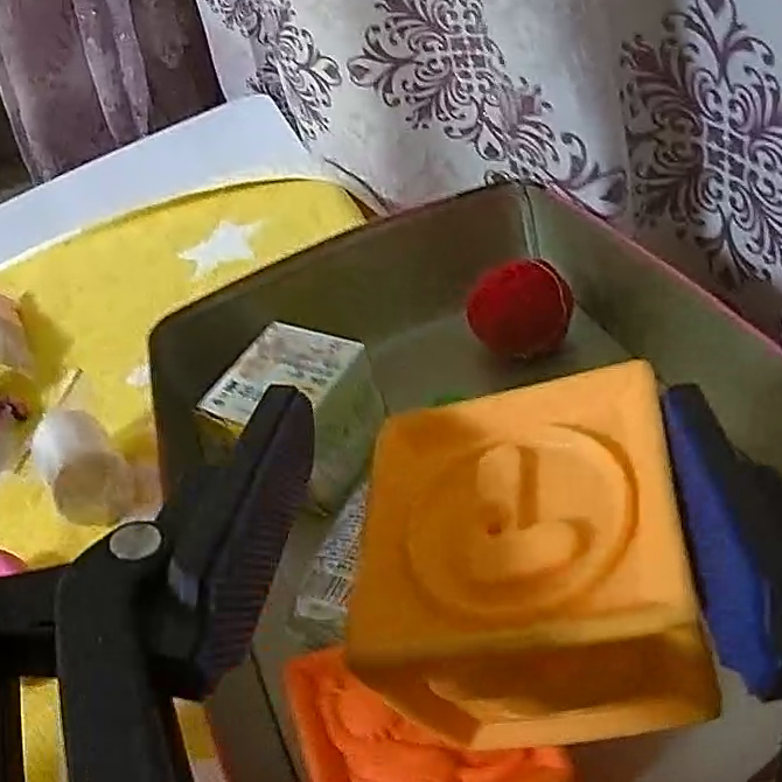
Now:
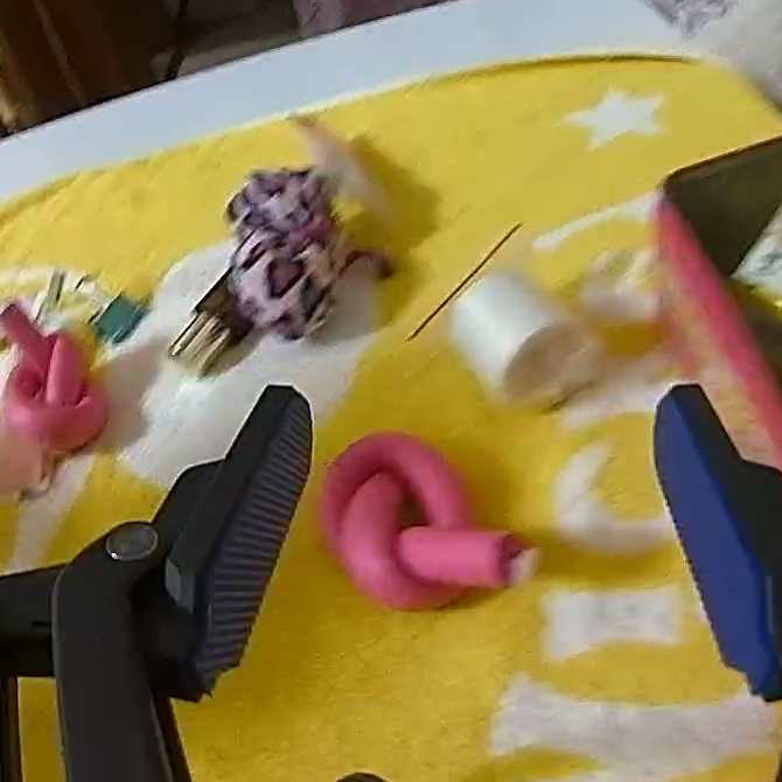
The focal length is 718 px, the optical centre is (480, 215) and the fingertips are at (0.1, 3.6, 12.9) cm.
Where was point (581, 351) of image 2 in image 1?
[118, 475]
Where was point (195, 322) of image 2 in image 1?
out of view
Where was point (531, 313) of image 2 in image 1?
[79, 447]
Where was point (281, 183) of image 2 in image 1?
out of view
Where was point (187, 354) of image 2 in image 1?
out of view
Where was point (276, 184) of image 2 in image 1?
out of view
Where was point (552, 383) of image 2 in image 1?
[98, 502]
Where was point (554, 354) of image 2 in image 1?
[92, 479]
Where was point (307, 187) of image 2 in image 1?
out of view
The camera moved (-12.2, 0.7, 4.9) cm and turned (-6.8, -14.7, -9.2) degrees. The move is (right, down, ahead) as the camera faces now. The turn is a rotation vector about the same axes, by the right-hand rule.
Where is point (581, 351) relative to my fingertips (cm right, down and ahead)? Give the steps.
In image 1: (118, 475)
Lens distortion: too large to triangulate
Depth by eye ≈ 23.1 cm
Right of the camera = (x − centre x) × depth ÷ focal length = (581 − 480) × 23.1 ÷ 718 = 3.2 cm
Down from the camera = (y − centre y) × depth ÷ focal length = (351 − 215) × 23.1 ÷ 718 = 4.4 cm
Offset = (right, down, depth) − fingertips = (3.2, 4.4, 23.1) − (0.1, 3.6, 12.9) = (3.1, 0.8, 10.2) cm
Between the fingers? no
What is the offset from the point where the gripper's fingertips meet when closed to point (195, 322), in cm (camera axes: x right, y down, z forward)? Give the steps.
In image 1: out of view, so can't triangulate
Depth by eye ≈ 29.2 cm
Right of the camera ≈ -12.4 cm
Down from the camera ≈ 4.6 cm
Offset = (right, down, depth) − fingertips = (-12.4, 4.6, 29.2) − (0.1, 3.6, 12.9) = (-12.5, 1.0, 16.3) cm
Between the fingers? no
